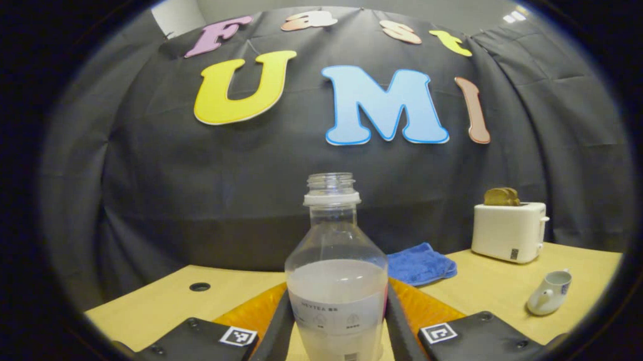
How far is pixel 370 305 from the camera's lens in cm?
8.7

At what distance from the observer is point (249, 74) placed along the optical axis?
579 mm

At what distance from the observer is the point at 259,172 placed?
1.743ft

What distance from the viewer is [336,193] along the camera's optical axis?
0.11 m

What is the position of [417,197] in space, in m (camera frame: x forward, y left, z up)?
(0.529, -0.278, -0.052)

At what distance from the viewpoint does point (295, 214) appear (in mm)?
521

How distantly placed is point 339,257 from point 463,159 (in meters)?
0.66

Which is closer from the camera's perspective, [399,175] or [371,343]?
[371,343]

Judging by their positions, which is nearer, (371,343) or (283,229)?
(371,343)

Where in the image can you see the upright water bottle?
(337, 289)

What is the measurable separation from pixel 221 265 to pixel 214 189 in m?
0.27

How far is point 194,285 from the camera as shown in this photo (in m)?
0.39

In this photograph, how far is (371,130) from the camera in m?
0.55

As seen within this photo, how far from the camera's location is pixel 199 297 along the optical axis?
0.33 m

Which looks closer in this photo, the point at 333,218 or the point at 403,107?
the point at 333,218

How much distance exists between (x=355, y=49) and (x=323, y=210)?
77.1 centimetres

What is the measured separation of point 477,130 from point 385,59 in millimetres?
460

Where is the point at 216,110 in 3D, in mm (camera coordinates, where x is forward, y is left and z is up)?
(555, 345, 266)
